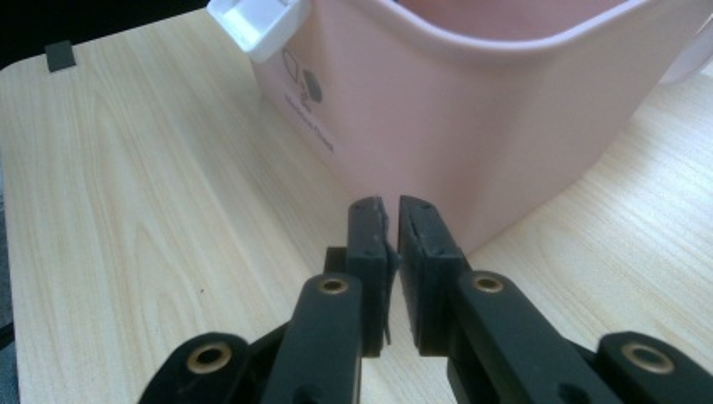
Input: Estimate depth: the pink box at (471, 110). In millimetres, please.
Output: 104 millimetres.
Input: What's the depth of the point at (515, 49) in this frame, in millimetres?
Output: 85 millimetres.
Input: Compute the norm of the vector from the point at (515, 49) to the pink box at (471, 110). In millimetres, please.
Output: 22 millimetres.
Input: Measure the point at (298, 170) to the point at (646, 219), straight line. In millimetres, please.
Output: 208 millimetres.
